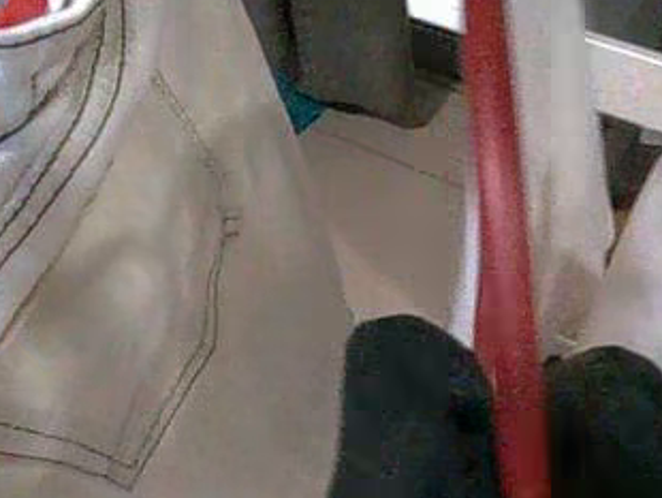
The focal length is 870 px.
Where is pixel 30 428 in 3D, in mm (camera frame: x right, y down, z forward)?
(-76, 47, 229)

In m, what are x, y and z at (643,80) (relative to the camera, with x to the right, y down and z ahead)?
(0.269, -0.145, 0.717)

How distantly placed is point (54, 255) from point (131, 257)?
0.166ft

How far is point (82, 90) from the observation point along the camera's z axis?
0.203m

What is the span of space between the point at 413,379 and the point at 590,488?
0.066ft

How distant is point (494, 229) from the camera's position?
0.244 ft

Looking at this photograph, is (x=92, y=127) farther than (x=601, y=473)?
Yes

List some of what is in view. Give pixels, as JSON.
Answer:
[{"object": "red hanger", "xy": [487, 180]}]

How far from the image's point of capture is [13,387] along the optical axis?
217 millimetres

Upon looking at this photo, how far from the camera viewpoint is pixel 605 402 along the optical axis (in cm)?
7.3

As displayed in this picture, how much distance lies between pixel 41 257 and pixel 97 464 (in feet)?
0.279

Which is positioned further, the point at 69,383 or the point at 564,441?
the point at 69,383

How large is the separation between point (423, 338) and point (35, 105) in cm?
13.0

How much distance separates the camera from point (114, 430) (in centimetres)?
26.9

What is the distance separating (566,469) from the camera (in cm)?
7.1

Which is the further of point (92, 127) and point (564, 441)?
point (92, 127)

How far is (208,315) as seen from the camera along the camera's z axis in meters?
0.313

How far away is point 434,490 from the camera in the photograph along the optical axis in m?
0.065
